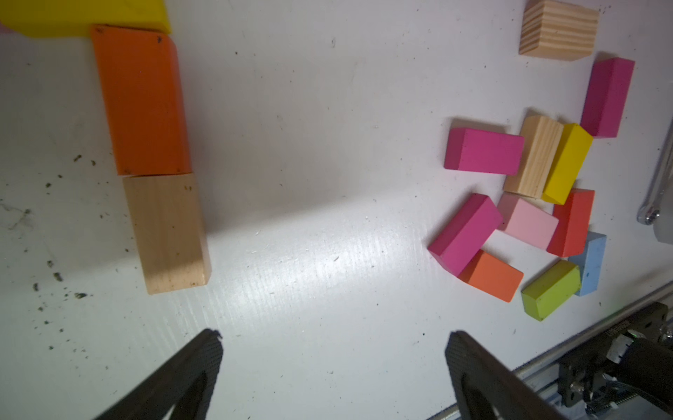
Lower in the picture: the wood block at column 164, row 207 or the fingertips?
The fingertips are lower in the picture.
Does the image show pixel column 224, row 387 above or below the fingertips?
In the image, pixel column 224, row 387 is below the fingertips.
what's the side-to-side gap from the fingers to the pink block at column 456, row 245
It's 94 millimetres to the right.
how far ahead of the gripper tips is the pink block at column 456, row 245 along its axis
About 87 millimetres, forward only.
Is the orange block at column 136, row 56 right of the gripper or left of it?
Left for the orange block at column 136, row 56.
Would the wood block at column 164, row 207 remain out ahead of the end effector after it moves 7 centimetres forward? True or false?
False
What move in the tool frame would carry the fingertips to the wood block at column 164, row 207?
Move 87 millimetres to the left, 34 millimetres up and 45 millimetres forward.
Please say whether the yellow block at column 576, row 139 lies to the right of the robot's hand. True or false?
True
